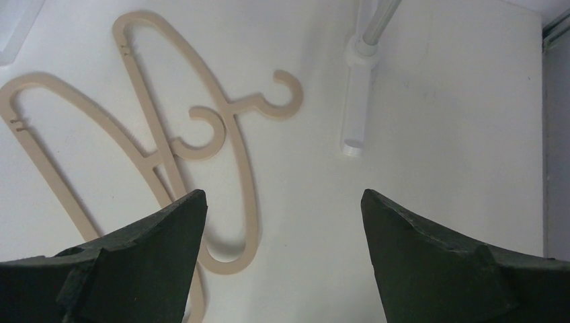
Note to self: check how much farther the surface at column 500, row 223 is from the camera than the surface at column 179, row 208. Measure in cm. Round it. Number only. 32
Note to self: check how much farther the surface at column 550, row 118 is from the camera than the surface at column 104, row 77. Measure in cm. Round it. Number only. 9
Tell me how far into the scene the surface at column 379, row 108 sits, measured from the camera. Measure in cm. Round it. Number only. 46
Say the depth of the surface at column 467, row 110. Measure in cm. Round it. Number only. 48
